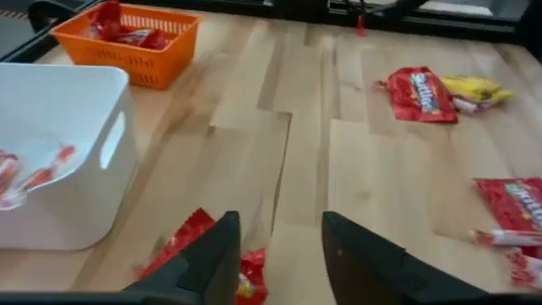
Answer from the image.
- To push the red candy packet seen at (419, 94) out of the shot without it ever being centred, should the camera turn right or left?
- left
- From the camera's view, which side of the gripper is the red candy packet seen at (419, 94) on, left or right?
- right
